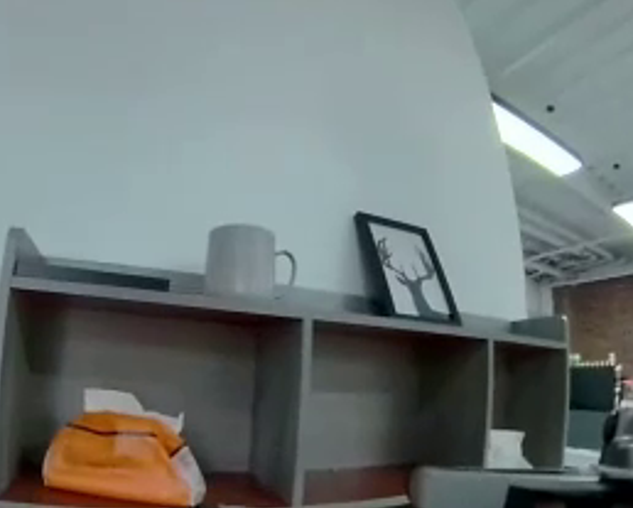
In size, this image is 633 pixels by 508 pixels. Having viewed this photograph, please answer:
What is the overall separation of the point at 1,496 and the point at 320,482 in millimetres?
377

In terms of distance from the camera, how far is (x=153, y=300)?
322mm

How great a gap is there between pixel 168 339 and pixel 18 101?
0.423 m

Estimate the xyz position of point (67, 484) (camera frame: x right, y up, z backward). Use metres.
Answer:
(-0.228, -0.218, -0.252)

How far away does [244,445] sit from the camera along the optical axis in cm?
44.6

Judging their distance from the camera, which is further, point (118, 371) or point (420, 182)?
point (420, 182)

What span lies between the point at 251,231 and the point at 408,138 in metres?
0.490

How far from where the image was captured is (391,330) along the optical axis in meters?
0.473

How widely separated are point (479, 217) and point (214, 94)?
0.590m

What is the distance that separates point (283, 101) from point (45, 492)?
0.669 m

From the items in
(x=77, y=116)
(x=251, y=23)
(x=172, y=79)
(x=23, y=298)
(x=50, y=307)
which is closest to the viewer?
(x=23, y=298)

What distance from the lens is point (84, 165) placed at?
0.447m

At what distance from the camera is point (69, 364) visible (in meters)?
0.367

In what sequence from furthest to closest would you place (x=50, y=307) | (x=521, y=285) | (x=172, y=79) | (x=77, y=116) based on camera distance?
(x=521, y=285), (x=172, y=79), (x=77, y=116), (x=50, y=307)

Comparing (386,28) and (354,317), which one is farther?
(386,28)

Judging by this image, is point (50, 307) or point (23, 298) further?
point (50, 307)

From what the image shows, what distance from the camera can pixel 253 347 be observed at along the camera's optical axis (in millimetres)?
492

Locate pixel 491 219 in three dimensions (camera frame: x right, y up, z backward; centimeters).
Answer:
(39.1, 8.3, -85.0)

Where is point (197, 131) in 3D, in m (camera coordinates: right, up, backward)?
(-0.173, 0.194, -0.548)

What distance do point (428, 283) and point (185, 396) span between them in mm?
419

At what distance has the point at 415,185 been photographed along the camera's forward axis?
0.748 meters

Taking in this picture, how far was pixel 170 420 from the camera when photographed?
331 millimetres

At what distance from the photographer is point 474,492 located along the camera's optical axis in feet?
0.517
